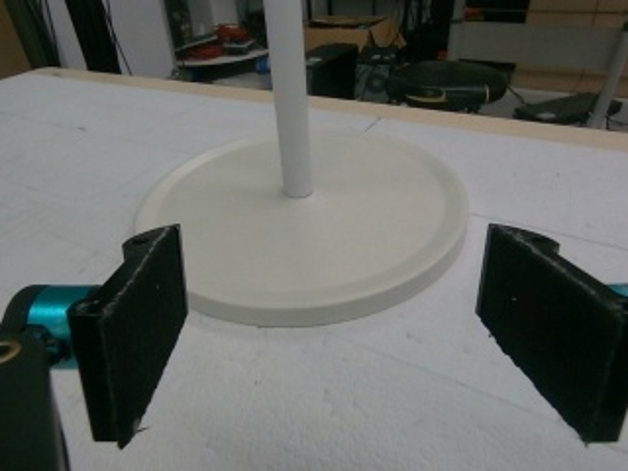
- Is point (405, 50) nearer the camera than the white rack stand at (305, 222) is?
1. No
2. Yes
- 1.
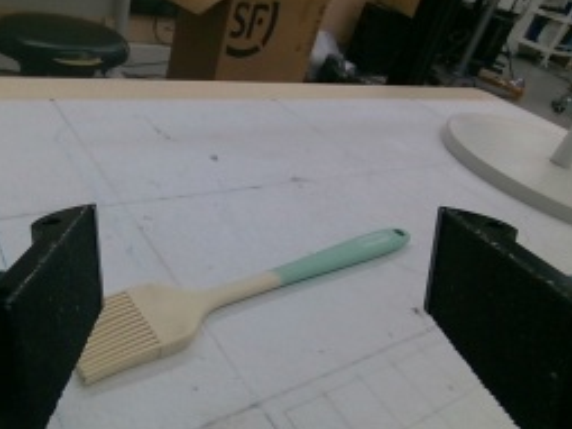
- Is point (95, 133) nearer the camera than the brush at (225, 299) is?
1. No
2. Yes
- 1.
